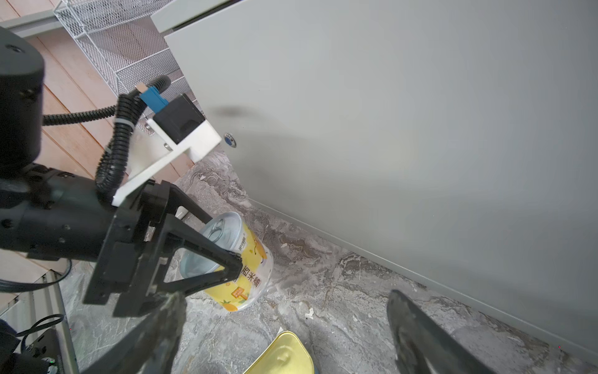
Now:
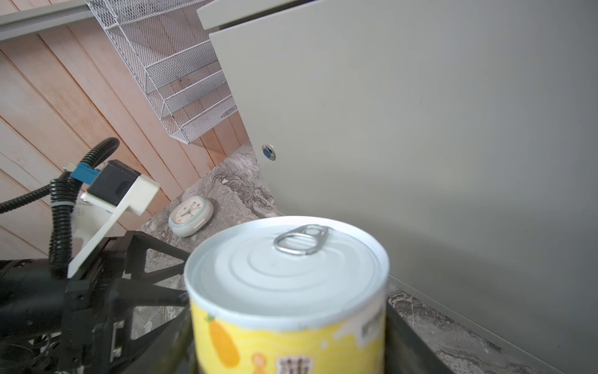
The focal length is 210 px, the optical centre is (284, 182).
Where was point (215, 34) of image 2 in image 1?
[169, 36]
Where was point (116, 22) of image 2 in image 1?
[83, 31]
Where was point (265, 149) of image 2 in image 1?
[226, 137]
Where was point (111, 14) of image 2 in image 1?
[79, 23]
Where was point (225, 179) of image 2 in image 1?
[203, 176]
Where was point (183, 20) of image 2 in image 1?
[153, 27]
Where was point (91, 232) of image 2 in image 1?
moved
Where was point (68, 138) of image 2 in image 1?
[44, 144]
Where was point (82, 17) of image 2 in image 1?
[51, 28]
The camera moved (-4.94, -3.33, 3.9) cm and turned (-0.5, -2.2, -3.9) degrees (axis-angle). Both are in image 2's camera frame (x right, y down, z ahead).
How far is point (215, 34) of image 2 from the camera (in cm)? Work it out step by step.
In image 1: (169, 36)
Lens distortion: small, but non-square pixels can throw off triangulation
Estimated depth ≈ 24.5 cm
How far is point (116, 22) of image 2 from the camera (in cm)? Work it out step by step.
In image 1: (83, 31)
Lens distortion: small, but non-square pixels can throw off triangulation
Estimated depth ≈ 42.9 cm
